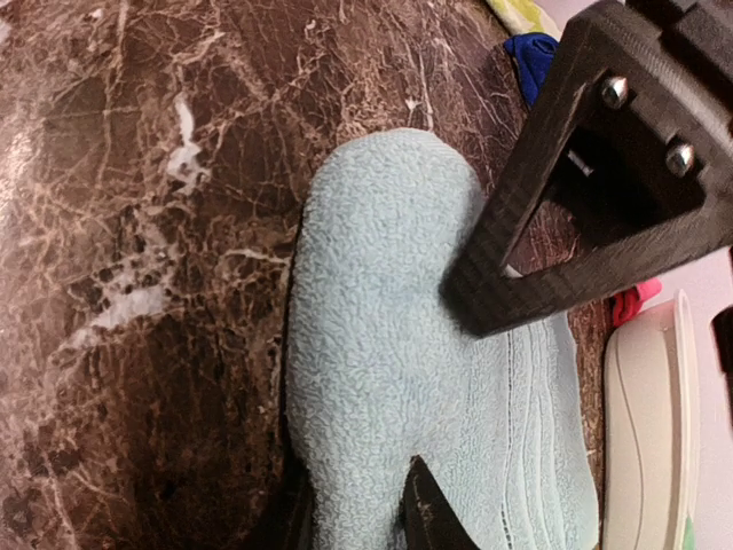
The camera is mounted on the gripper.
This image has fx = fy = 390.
Compute the distance from the fingertips to the fluffy pale blue towel at (x=391, y=384). 32mm.
